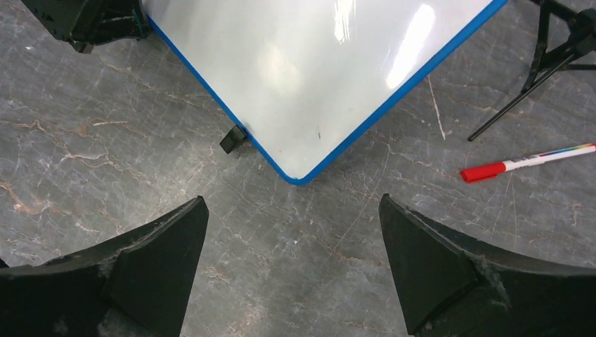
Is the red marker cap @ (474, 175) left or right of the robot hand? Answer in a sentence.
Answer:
In the photo, the red marker cap @ (474, 175) is found to the right of the gripper.
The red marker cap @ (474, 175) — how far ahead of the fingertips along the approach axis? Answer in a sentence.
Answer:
In the pointing direction, the distance still to close between the jaws and the red marker cap @ (474, 175) is 0.099 m.
